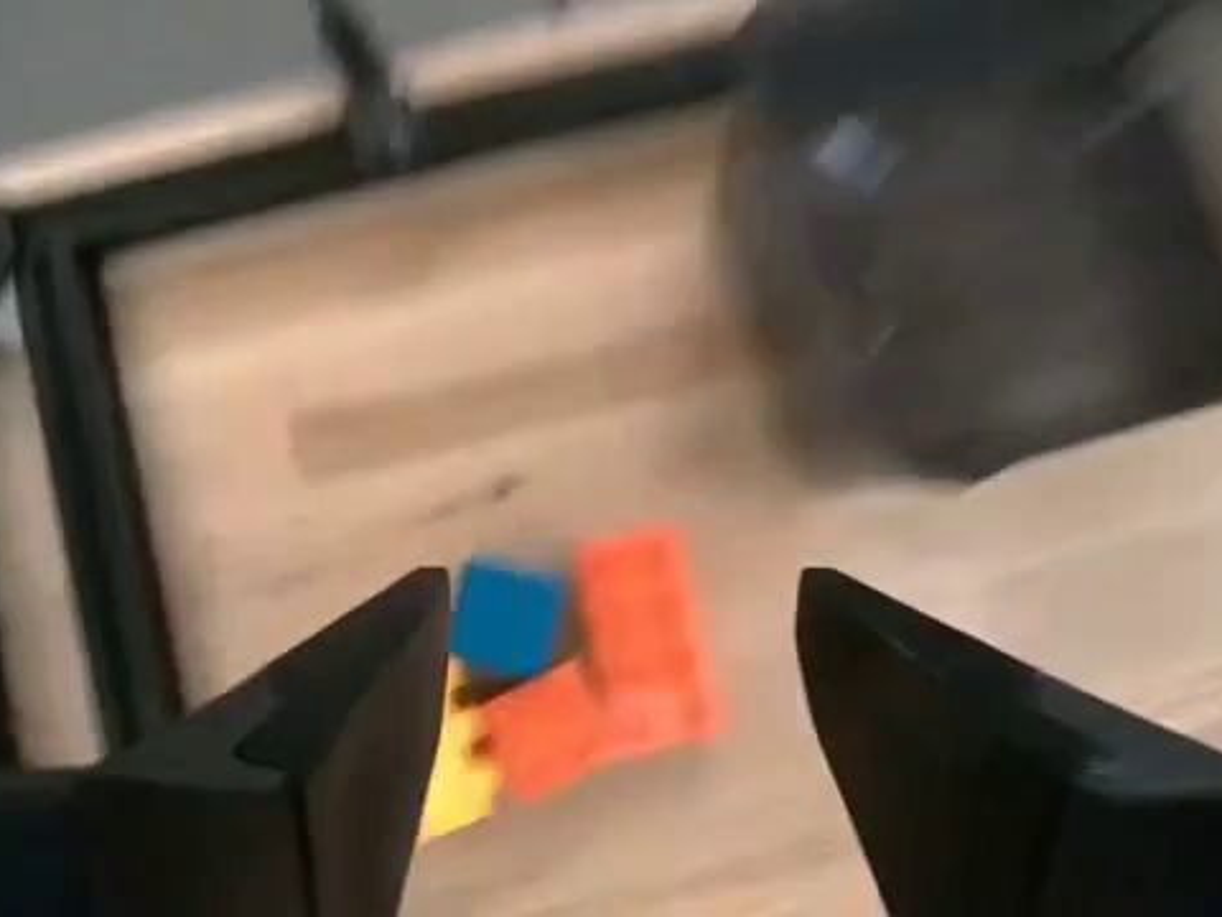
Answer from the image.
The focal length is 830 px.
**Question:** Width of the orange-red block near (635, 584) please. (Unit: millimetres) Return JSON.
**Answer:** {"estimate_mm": 34}

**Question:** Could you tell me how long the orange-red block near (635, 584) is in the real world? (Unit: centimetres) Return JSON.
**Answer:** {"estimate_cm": 6.2}

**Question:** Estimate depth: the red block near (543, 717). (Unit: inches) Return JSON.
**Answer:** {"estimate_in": 9.2}

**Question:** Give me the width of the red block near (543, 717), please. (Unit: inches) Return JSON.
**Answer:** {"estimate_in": 1.3}

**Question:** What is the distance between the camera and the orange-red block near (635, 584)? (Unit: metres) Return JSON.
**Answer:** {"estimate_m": 0.241}

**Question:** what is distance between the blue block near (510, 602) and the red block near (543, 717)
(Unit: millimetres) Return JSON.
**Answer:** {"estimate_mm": 33}

